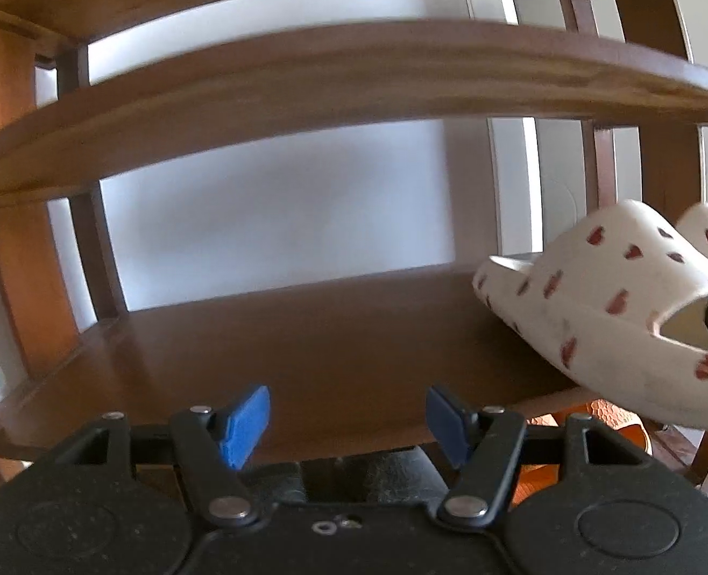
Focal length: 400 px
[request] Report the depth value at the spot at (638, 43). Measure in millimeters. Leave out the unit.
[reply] 272
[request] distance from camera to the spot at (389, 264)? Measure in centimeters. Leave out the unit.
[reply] 52.8
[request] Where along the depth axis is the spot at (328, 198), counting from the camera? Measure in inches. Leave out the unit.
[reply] 19.6
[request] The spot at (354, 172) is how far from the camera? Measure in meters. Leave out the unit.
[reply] 0.491
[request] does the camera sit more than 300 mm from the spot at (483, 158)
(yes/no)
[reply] yes
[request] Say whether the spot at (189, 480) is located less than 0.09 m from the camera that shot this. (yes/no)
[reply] yes
